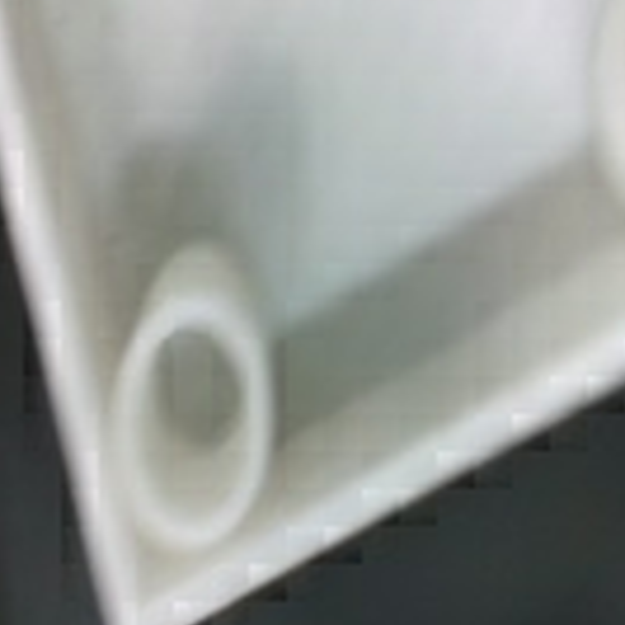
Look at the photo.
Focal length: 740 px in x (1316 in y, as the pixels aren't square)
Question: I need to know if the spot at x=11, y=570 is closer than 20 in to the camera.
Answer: yes

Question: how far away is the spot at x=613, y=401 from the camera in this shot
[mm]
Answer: 195 mm

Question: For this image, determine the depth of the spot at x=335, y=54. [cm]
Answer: 17.5 cm

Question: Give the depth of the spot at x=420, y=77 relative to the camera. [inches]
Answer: 7.0 in

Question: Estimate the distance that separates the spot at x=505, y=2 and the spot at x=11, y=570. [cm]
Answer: 14.6 cm

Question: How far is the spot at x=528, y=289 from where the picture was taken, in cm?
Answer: 18.7 cm

